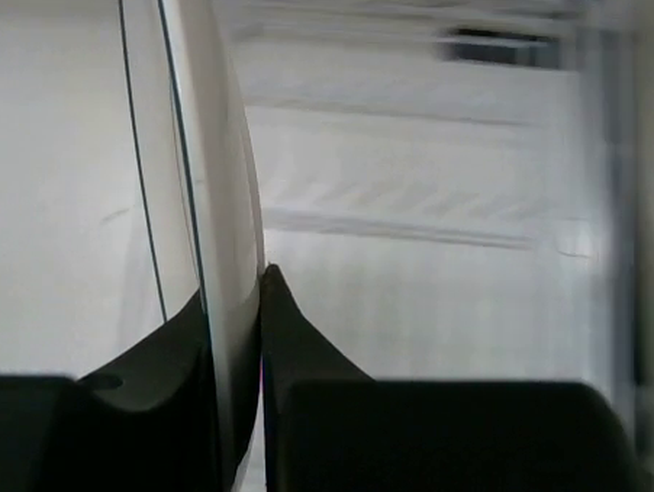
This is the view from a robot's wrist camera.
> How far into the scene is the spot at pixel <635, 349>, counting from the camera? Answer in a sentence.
The distance from the camera to the spot at pixel <635, 349> is 476 millimeters.
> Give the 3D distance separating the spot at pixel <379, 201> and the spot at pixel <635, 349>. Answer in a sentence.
Taking depth into account, the spot at pixel <379, 201> and the spot at pixel <635, 349> are 234 millimeters apart.
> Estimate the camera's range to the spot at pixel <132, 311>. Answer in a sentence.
The spot at pixel <132, 311> has a depth from the camera of 475 millimeters.
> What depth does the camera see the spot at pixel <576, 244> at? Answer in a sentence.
The camera depth at the spot at pixel <576, 244> is 489 millimeters.
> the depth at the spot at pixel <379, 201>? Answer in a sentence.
The z-distance from the camera to the spot at pixel <379, 201> is 491 millimeters.
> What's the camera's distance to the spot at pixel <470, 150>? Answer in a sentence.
From the lens, the spot at pixel <470, 150> is about 500 millimeters away.
